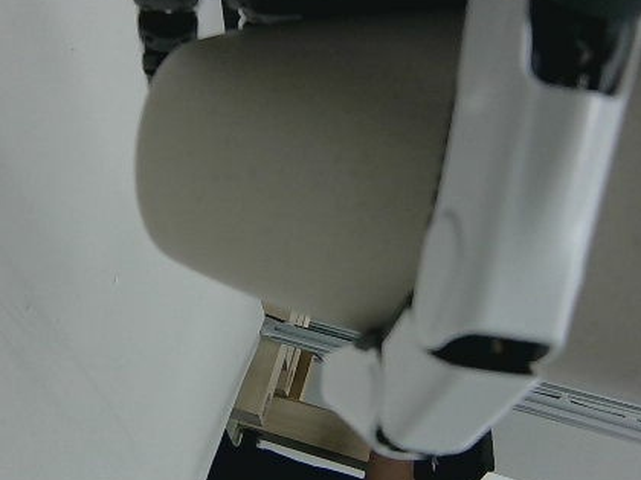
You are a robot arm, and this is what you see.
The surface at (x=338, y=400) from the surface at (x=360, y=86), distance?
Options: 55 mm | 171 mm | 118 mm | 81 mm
55 mm
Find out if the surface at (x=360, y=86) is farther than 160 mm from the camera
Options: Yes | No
No
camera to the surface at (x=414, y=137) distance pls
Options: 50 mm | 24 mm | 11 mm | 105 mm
105 mm
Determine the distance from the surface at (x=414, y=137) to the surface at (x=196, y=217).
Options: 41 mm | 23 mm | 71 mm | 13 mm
41 mm
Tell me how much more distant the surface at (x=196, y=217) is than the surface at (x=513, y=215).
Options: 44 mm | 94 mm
44 mm
